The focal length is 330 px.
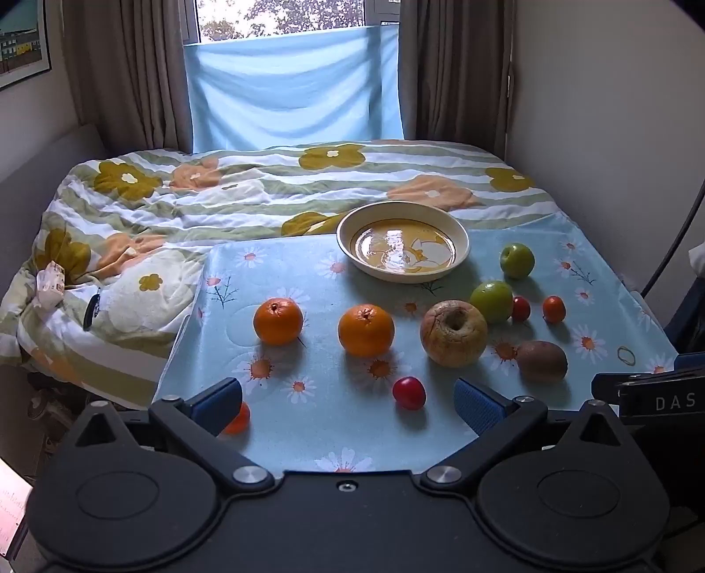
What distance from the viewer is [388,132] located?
1603 millimetres

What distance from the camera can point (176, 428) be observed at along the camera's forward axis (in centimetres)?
7.4

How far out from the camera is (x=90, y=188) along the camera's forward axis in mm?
910

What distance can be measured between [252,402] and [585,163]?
1.27 metres

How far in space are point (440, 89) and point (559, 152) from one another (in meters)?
0.65

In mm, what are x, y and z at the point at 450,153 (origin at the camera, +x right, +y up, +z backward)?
(438, 645, -1232)

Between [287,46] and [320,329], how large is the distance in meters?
1.57

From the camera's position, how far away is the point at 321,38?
1.21 m

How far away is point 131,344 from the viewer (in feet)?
2.15

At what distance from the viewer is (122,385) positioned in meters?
0.67

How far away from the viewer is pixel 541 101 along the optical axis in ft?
3.33

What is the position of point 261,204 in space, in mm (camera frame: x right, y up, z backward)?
(-276, 329, -1004)

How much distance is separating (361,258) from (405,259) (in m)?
0.06

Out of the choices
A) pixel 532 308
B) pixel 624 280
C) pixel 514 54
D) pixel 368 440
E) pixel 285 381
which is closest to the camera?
pixel 368 440

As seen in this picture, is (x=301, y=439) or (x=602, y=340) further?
(x=602, y=340)

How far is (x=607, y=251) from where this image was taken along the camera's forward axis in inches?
33.96

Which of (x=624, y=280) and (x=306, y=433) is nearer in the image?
(x=306, y=433)

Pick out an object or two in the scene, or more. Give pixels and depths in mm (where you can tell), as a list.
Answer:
- flowered duvet [176, 206]: 1031 mm
- small orange fruit [238, 418]
- wrinkled yellow apple [453, 333]: 311 mm
- empty cream bowl [403, 240]: 503 mm
